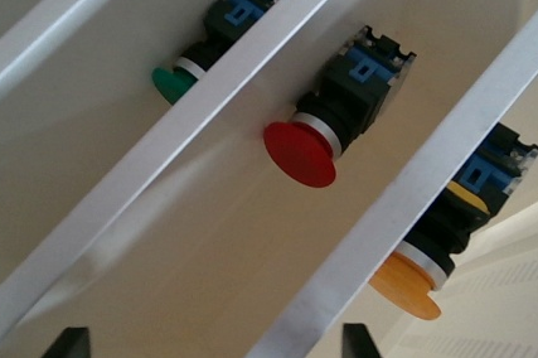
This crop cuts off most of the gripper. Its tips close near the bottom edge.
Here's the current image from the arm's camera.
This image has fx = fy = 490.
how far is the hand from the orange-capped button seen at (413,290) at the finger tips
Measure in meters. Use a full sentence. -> From the end effector fingertips to the orange-capped button seen at (413,290) it is 0.09 m.
